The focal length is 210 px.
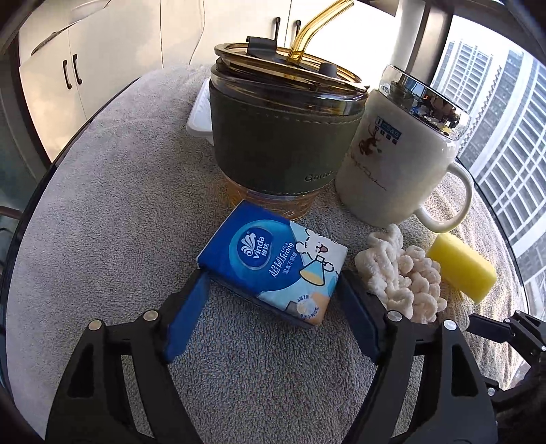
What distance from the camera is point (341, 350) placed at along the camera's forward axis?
10.4cm

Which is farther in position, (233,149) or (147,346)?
(233,149)

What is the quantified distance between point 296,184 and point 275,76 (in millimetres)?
57

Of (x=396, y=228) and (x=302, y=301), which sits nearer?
(x=302, y=301)

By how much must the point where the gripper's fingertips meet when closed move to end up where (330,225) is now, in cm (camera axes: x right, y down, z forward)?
(4.6, -2.9, 2.9)

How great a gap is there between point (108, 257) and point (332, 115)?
0.553 feet

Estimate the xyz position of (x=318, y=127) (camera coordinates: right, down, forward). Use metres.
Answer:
(0.020, -0.039, 0.082)

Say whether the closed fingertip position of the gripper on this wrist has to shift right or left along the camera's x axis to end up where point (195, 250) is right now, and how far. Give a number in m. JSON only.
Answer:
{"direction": "left", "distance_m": 0.051}

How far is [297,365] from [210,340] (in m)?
0.052

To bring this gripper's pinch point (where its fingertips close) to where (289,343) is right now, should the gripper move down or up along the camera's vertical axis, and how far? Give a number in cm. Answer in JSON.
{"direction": "down", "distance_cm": 3.8}

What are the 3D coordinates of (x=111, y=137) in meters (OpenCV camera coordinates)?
(-0.212, -0.107, 0.206)

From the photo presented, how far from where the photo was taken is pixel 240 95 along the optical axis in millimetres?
76

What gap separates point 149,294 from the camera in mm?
112

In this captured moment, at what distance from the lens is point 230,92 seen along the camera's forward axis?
77 mm

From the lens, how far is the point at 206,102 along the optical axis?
0.710ft

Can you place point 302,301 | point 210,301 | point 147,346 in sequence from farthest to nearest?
point 210,301, point 302,301, point 147,346

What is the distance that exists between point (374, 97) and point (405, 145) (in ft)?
0.135

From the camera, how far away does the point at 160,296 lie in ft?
0.369

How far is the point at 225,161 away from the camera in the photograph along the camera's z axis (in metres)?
0.111

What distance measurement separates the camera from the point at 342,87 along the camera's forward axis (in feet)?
0.233

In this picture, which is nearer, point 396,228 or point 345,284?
point 345,284

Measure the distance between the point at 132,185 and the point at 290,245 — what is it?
0.153m

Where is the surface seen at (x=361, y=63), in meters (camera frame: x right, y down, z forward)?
(0.309, -0.529, 0.525)

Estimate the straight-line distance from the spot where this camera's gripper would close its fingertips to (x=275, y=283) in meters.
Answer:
0.030

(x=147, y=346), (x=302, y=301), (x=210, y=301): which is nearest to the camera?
(x=147, y=346)

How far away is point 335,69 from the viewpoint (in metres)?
0.078

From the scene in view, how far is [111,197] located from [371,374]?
24.7cm
